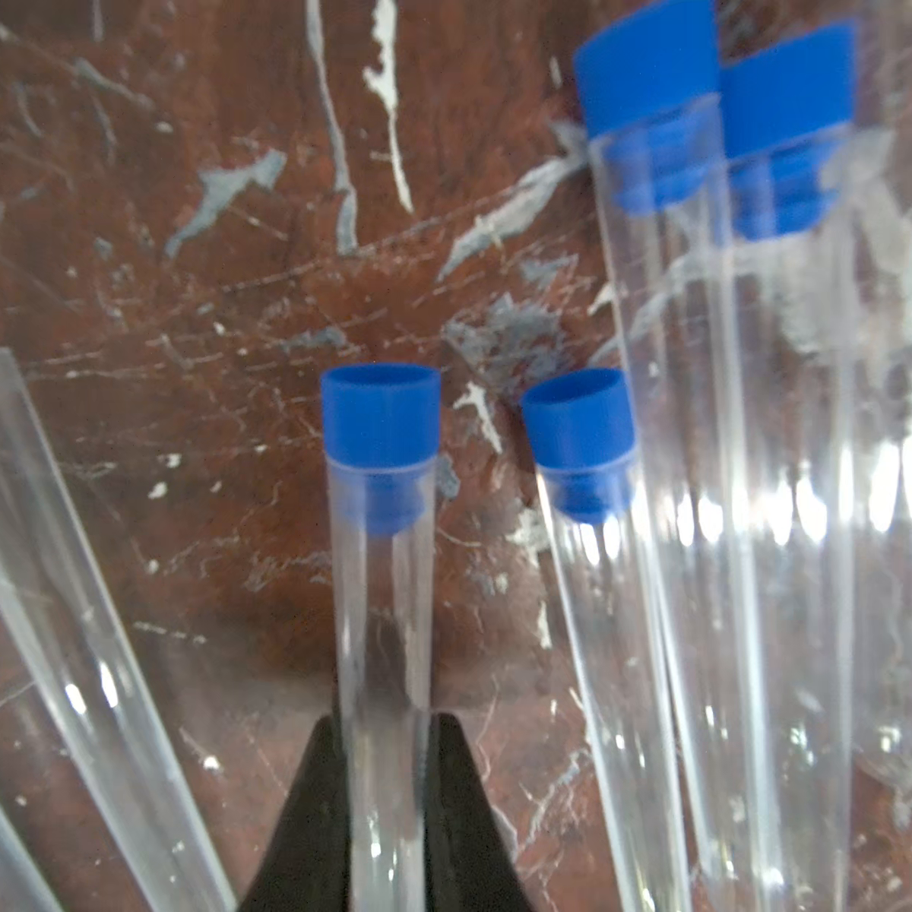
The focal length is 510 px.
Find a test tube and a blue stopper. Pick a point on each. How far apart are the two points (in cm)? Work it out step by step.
Test tube: pixel (577, 410), depth ≈ 7.2 cm
Blue stopper: pixel (784, 90), depth ≈ 6.1 cm
Difference across the image ≈ 4.0 cm
Depth difference = 7.2 − 6.1 = 1.1 cm
Total distance = √(difference across the image² + depth difference²) = √(4.0² + 1.1²) = 4.1 cm
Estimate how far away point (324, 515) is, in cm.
9.1
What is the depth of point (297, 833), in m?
0.067
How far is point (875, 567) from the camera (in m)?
0.093
